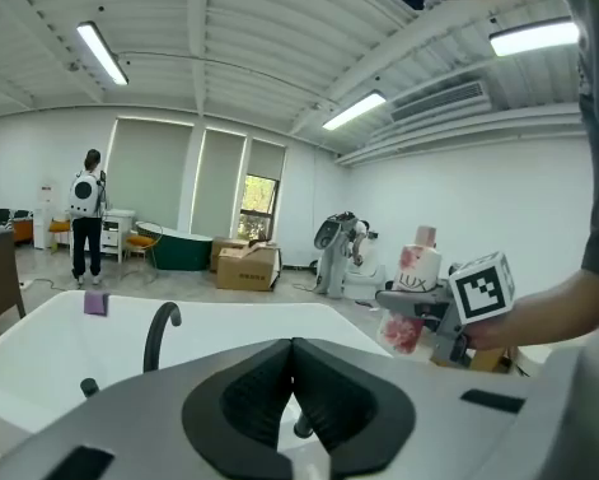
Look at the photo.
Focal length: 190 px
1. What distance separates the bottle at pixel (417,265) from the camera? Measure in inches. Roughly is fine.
11 in, roughly.
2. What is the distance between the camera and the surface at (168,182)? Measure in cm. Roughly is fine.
I'd estimate 287 cm.
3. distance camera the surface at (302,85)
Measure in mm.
About 2197 mm.
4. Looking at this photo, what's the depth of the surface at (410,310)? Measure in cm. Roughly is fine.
Somewhere near 25 cm.
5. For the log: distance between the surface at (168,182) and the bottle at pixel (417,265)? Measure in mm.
Roughly 3716 mm in a straight line.
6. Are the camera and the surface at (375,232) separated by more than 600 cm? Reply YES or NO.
NO
